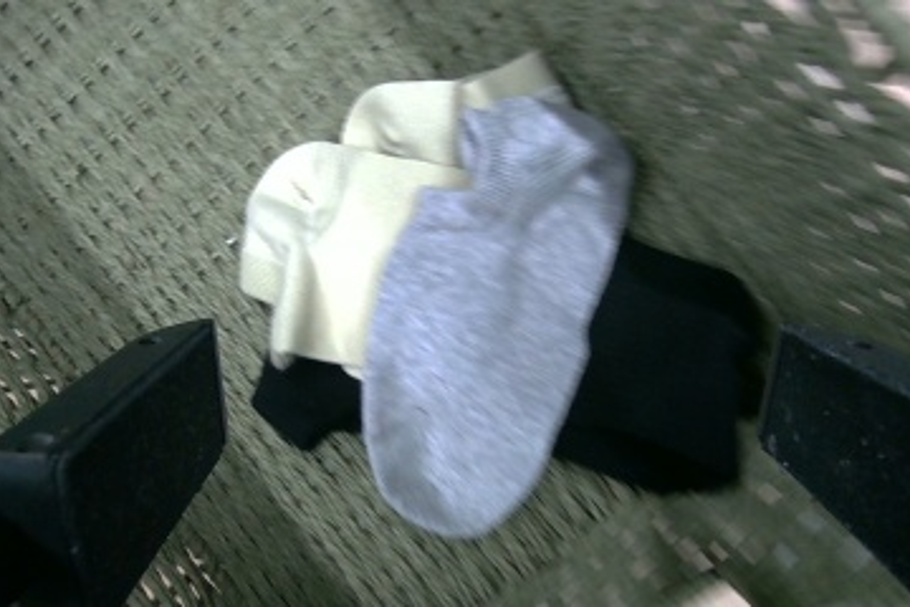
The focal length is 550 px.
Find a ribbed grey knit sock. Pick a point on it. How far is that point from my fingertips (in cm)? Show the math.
Where the fingertips would meet: at (484, 335), depth ≈ 11.2 cm
Ribbed grey knit sock: at (496, 271), depth ≈ 18.3 cm
Ahead = object depth - fingertip depth = 18.3 - 11.2 = 7.1 cm
Right of the fingertips ≈ 1.0 cm
Down from the fingertips ≈ -1.7 cm
Distance = √(ahead² + right² + down²) = √(7.1² + 1.0² + (-1.7)²) = 7.4 cm
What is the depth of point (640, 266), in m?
0.199
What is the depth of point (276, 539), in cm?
23.4
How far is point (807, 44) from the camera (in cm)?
11.7
